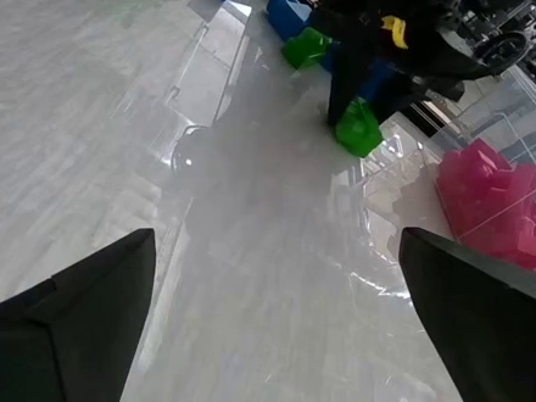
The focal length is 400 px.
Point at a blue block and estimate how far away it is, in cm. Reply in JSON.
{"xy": [288, 12], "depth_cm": 47.0}
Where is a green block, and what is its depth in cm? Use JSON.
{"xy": [305, 49], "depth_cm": 44.4}
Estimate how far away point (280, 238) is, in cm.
27.2
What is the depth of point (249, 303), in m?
0.223
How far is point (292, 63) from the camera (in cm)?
45.9
